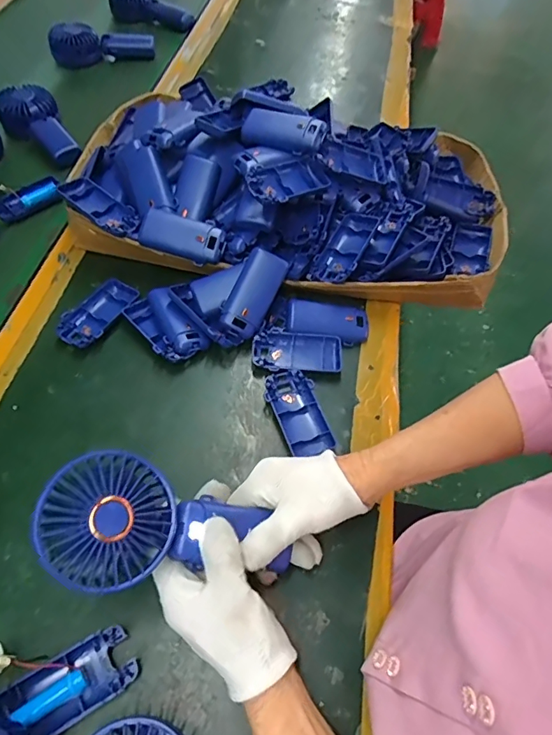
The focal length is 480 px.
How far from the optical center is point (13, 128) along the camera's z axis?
0.72 metres

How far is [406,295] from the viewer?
55.1cm

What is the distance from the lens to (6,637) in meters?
0.36

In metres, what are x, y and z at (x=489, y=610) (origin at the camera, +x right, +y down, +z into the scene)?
(0.123, 0.139, 0.273)

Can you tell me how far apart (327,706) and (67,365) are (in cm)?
38.5

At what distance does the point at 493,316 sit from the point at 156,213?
1233 millimetres

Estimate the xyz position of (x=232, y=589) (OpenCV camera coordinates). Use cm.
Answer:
(-2.8, 14.6, 31.3)

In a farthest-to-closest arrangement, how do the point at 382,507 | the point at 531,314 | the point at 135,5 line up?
the point at 531,314
the point at 135,5
the point at 382,507

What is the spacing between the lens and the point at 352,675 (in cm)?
36.1

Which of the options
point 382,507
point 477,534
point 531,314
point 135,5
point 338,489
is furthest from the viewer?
point 531,314

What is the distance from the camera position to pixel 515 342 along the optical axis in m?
1.45

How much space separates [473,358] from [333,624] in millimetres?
1142

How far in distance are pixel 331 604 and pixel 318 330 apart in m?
0.27

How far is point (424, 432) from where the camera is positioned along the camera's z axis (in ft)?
1.24

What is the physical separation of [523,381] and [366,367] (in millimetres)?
168

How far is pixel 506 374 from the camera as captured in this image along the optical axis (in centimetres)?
39.8

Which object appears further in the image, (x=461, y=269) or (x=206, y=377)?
(x=461, y=269)

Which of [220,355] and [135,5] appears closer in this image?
[220,355]

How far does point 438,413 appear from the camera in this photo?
0.39 meters

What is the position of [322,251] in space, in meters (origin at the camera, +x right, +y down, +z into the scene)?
(0.053, -0.132, 0.542)

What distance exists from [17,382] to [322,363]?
315mm

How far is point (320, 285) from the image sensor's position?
52.8 cm

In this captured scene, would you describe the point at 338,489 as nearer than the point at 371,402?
Yes
